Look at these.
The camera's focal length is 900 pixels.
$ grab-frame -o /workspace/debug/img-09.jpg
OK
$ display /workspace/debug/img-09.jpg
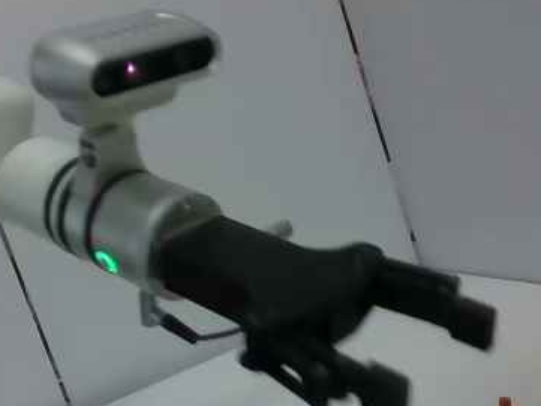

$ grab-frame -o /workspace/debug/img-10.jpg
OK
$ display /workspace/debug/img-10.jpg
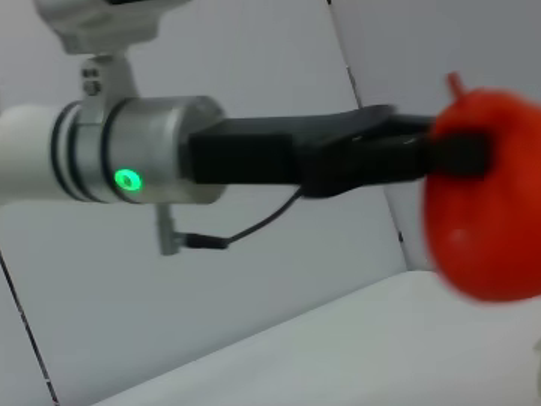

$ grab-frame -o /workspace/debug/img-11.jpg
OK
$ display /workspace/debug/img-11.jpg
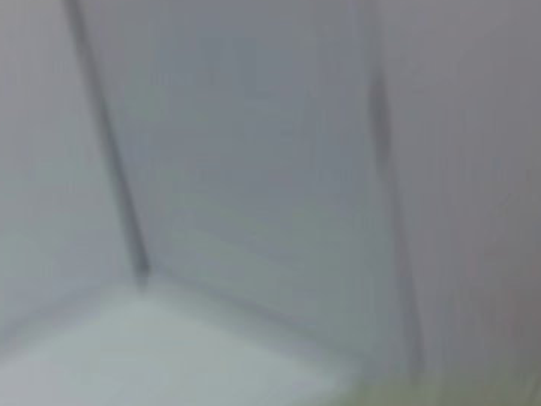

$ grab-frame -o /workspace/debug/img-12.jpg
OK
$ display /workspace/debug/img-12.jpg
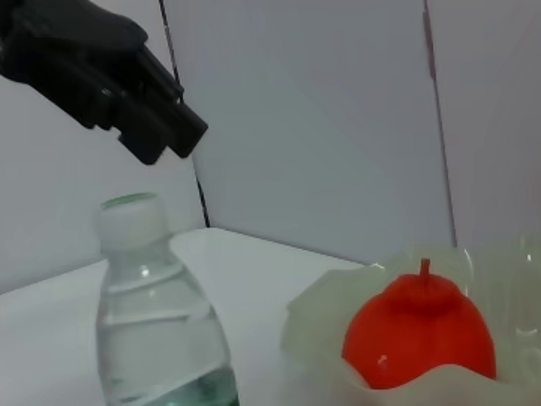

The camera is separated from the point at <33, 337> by 78.4 cm.
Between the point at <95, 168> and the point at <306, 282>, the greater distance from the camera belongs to the point at <95, 168>.
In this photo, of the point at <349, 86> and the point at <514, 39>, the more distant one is the point at <349, 86>.
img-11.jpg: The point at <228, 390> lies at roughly 79.5 cm from the camera.
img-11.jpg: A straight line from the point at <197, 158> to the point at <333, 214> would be 15.2 cm long.
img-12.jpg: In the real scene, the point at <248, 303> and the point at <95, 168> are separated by 29.5 cm, point to point.
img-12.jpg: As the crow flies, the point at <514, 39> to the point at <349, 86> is 18.0 cm.
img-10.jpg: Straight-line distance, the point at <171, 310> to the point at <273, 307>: 11.2 cm.
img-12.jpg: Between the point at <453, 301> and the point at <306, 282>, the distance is 27.9 cm.
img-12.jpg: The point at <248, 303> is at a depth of 77.6 cm.
